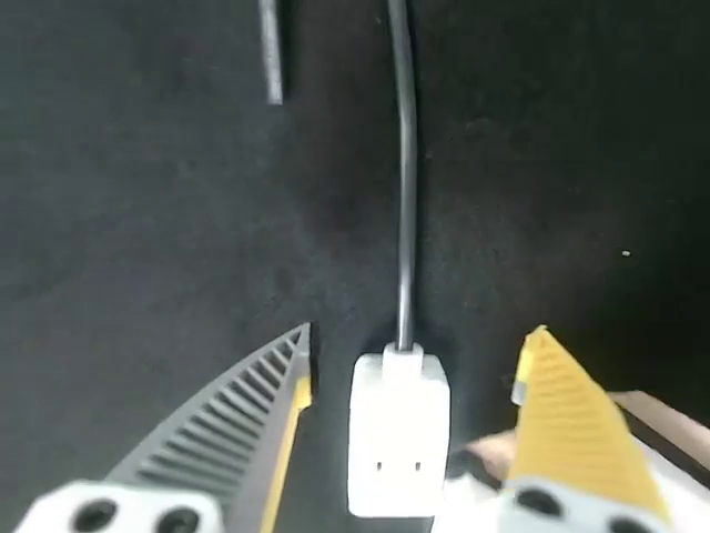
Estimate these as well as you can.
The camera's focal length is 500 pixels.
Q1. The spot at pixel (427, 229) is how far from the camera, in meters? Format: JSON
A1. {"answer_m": 0.145}

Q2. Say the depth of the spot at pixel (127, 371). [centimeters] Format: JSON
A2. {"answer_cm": 16.8}

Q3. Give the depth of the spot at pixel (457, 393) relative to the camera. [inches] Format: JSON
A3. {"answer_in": 6.6}

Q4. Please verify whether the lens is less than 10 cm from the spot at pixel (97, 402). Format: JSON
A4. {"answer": false}

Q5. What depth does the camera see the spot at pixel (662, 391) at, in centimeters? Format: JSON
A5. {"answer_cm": 16.5}

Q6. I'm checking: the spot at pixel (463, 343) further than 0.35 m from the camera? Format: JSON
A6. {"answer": false}

